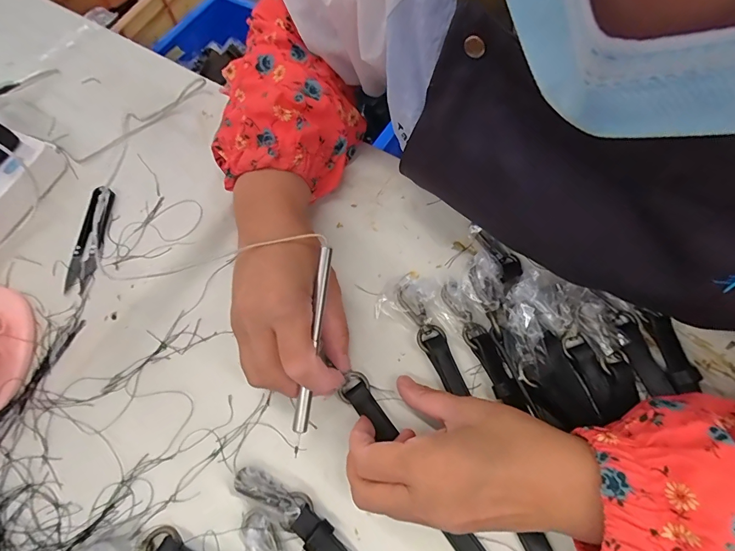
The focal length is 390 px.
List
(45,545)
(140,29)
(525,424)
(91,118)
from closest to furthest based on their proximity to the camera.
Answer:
(525,424), (45,545), (91,118), (140,29)

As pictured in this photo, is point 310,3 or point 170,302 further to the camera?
point 170,302

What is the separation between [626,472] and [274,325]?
203 mm

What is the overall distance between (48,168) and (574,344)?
1.569ft

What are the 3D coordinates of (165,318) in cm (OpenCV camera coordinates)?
(-16.3, 3.5, 31.6)

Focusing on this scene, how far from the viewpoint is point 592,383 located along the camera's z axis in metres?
0.280

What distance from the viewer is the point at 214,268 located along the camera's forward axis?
0.334 meters

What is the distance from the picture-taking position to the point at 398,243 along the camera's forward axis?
1.110ft

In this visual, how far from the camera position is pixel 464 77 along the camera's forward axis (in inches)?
8.89

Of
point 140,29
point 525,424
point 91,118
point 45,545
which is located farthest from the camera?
point 140,29

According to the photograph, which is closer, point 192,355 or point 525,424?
point 525,424

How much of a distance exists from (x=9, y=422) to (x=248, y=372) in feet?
0.610

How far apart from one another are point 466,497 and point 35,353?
33.5 centimetres

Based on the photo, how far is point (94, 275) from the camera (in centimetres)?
33.1

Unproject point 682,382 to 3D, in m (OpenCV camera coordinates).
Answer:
(0.216, 0.073, 0.268)

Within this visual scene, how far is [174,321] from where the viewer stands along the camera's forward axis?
31.7cm

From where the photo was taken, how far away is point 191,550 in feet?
0.842

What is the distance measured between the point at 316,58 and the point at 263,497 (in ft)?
1.101

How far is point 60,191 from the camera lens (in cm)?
37.5

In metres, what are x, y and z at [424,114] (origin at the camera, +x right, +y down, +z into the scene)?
(0.038, -0.106, 0.258)

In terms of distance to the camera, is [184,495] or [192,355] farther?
[192,355]

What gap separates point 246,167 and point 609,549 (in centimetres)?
31.8

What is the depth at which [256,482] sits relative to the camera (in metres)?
0.265
